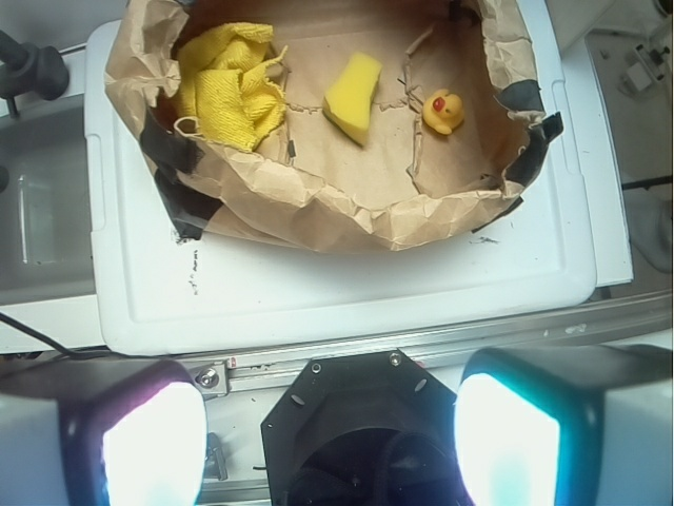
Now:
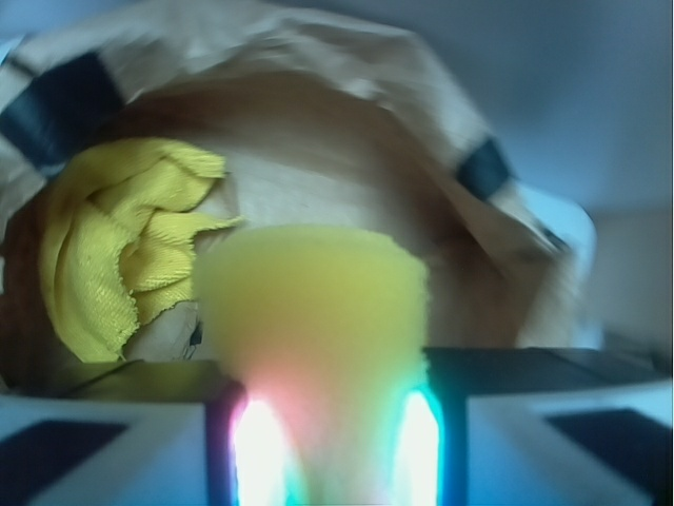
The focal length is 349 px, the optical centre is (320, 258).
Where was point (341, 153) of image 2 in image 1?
[337, 0]
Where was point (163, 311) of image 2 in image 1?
[264, 140]
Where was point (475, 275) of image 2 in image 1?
[462, 43]
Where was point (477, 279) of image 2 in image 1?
[465, 44]
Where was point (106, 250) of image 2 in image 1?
[222, 89]
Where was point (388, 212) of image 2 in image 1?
[383, 28]
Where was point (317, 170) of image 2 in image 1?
[326, 19]
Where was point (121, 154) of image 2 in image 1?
[210, 42]
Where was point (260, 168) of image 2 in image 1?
[291, 31]
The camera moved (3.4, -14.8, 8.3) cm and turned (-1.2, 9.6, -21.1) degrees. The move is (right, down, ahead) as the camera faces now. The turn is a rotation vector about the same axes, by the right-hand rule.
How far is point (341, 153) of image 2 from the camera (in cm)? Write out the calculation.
Match in image 1: (337, 0)
Lens distortion: too large to triangulate
Depth ≈ 19.0 cm
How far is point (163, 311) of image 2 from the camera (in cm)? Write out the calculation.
Match in image 1: (264, 140)
Lens distortion: small
With the camera's turn undone = (264, 140) rotated by (1.2, -9.6, 21.1) degrees = (253, 104)
Disparity in y = 104 - 311 = -207 px
Pixels from centre = 104 - 258 = -154 px
Depth = (focal length × move down - pixels from centre × move ahead) / disparity = (349 × (-14.8) - (-154) × 8.3) / (-207) = (-5165.2 - (-1278.2)) / (-207) = -3887 / (-207) = 18.8 cm
